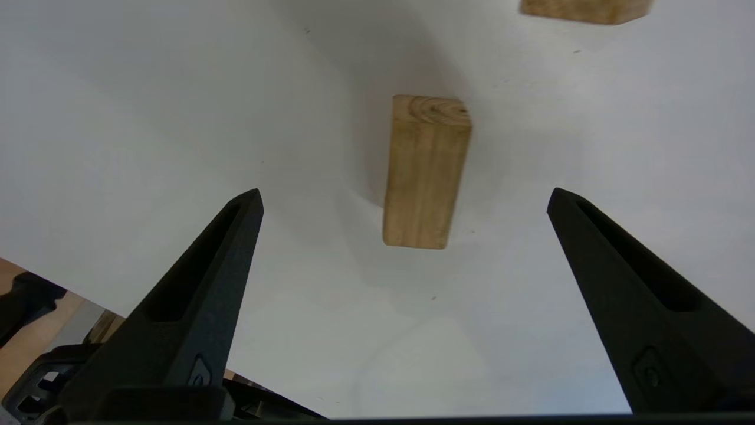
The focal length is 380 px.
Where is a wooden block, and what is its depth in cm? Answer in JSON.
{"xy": [431, 120], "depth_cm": 14.1}
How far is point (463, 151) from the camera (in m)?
0.144
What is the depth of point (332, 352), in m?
0.269
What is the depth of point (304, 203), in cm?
19.5
